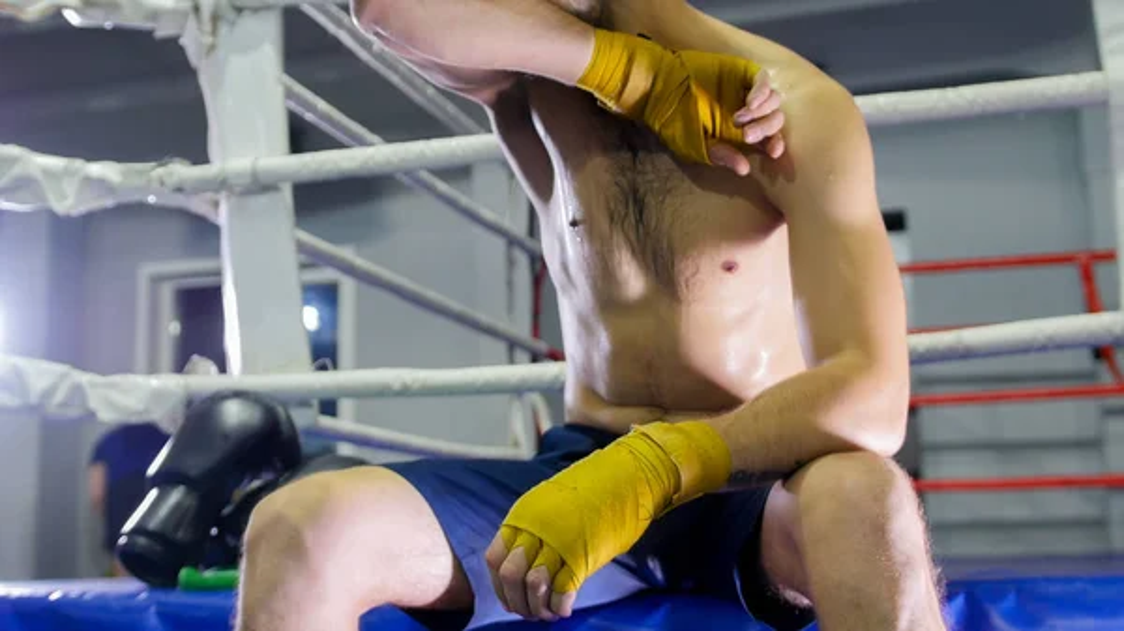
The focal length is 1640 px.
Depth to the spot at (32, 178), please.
82.1 inches
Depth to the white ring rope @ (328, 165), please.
84.7 inches
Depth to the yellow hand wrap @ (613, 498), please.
56.0 inches
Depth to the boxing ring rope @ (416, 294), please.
107.8 inches
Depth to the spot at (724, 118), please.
66.0 inches
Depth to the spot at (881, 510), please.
55.1 inches
